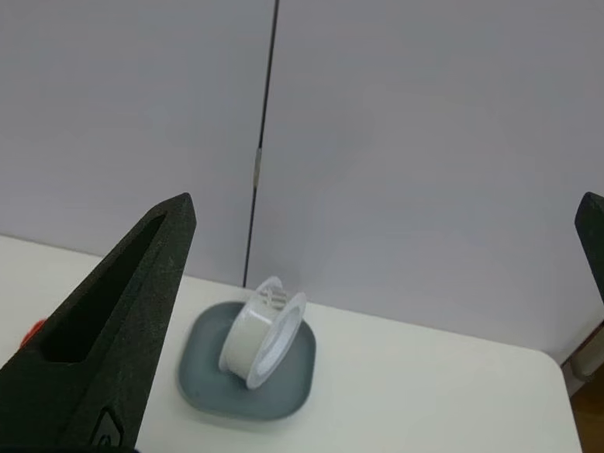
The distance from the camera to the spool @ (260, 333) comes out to 0.46 m.
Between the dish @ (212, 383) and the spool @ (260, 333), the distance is 0.11 m.
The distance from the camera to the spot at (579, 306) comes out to 0.56 m.
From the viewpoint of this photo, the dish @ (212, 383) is 0.53 m away.
